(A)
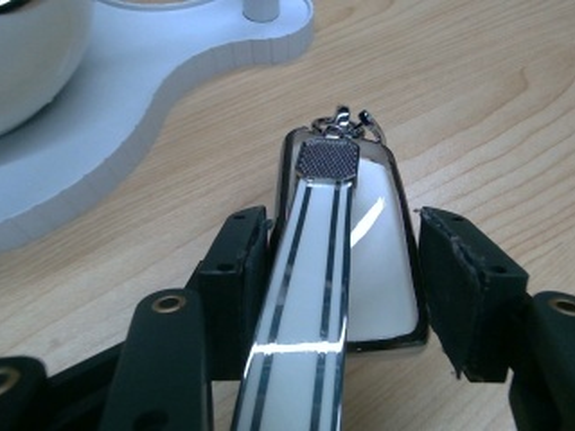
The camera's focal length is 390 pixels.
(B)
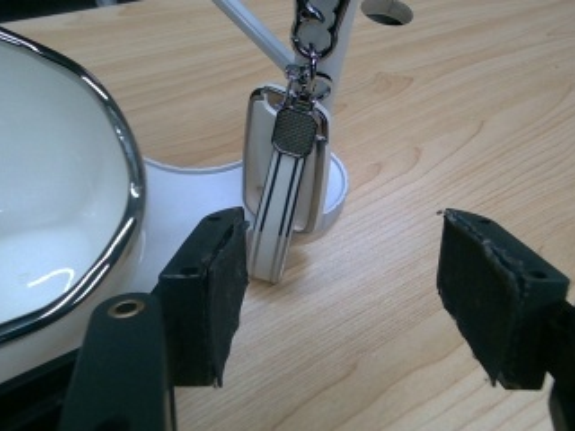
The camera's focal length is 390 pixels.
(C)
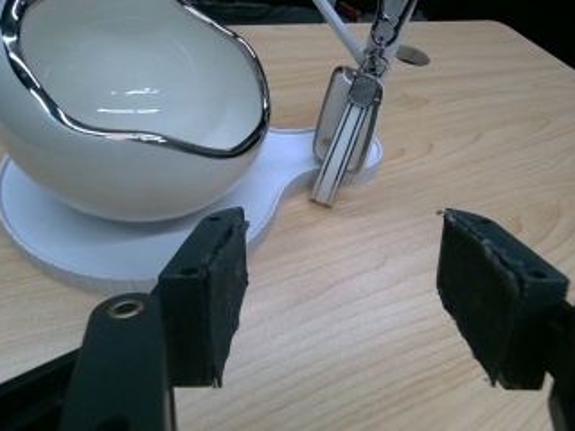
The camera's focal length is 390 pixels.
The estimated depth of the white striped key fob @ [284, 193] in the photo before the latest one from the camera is 16.5cm.
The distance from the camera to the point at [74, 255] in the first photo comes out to 15.2cm.
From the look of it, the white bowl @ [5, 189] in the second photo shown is 17.2cm from the camera.
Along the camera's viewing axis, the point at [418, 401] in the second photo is 17.2cm out.
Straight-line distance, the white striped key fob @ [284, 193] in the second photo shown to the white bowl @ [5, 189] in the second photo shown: 12.0cm.
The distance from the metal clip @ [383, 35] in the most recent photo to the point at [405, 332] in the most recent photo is 17.4cm.
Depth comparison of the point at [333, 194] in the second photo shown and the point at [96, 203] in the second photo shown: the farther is the point at [333, 194] in the second photo shown.
